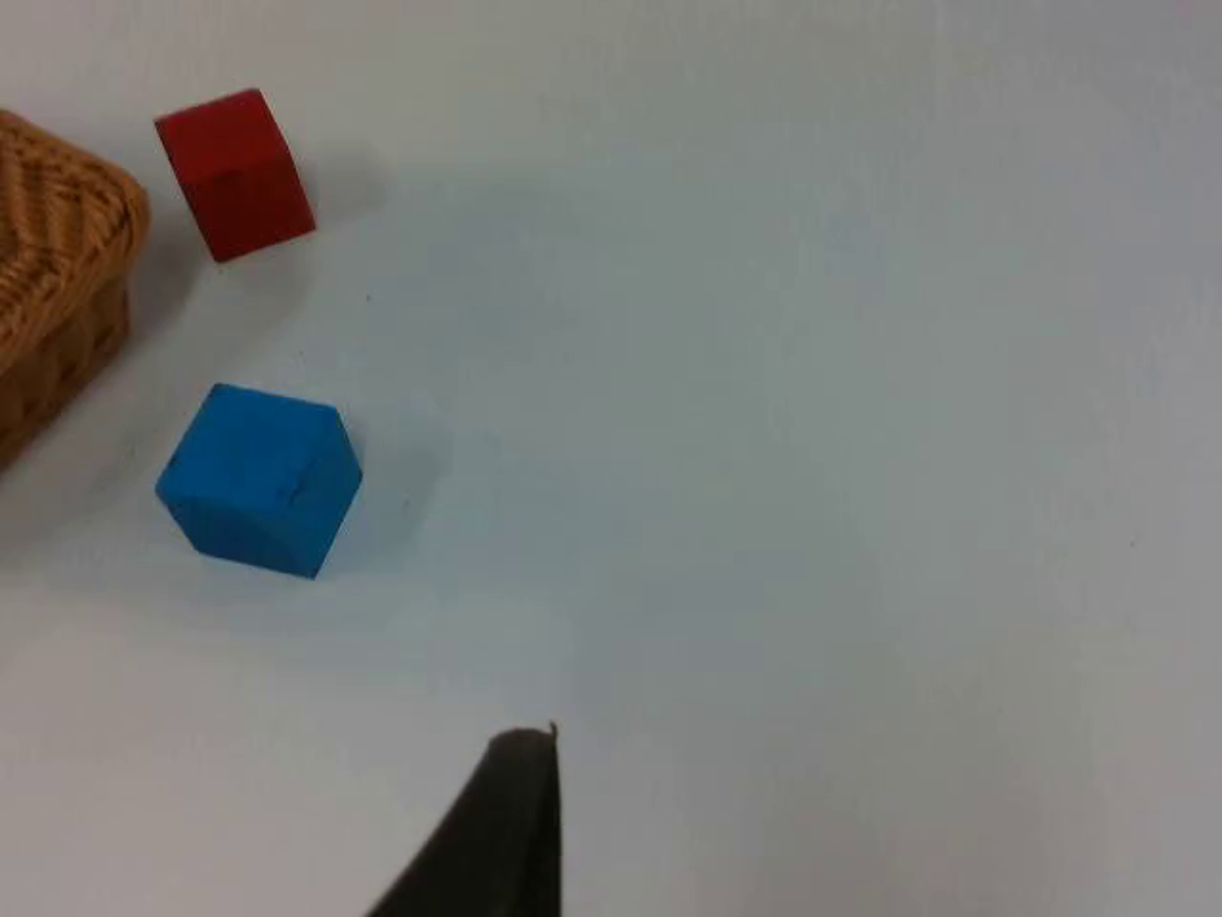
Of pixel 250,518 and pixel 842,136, pixel 842,136 is lower.
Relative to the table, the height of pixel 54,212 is forty millimetres.
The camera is three hundred eighty-seven millimetres above the table.
